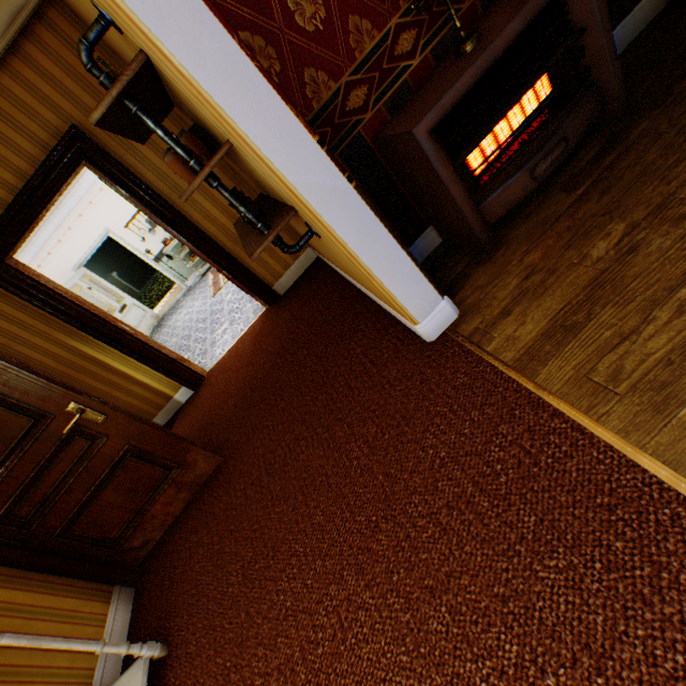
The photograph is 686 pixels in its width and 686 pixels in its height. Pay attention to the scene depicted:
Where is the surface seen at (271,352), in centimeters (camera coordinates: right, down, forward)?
(-74, 9, 357)

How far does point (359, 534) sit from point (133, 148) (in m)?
3.77

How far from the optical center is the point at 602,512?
3.72 ft

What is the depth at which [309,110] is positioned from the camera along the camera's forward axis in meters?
1.99

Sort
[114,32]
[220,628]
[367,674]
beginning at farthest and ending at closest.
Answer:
[220,628], [114,32], [367,674]

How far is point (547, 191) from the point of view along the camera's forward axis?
85.4 inches

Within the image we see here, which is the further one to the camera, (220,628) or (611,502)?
(220,628)

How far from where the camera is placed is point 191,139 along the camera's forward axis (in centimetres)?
212

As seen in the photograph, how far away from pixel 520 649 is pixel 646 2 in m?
3.89

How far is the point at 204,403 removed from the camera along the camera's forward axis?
402cm

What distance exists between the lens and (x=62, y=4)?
271 centimetres

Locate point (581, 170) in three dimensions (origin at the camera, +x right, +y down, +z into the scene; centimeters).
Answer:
(144, -104, 207)

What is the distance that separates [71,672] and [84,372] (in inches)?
110

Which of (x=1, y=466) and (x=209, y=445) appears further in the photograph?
(x=209, y=445)

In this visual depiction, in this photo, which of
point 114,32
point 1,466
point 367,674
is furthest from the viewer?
point 1,466

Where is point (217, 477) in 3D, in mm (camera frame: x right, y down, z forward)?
(-1062, 1134, 2893)

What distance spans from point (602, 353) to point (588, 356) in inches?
1.9

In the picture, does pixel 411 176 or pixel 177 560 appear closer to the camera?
pixel 411 176

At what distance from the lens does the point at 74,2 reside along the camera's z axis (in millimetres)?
2008

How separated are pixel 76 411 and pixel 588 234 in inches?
132

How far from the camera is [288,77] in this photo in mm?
1894

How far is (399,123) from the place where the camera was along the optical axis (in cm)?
196

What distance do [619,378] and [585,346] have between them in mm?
196
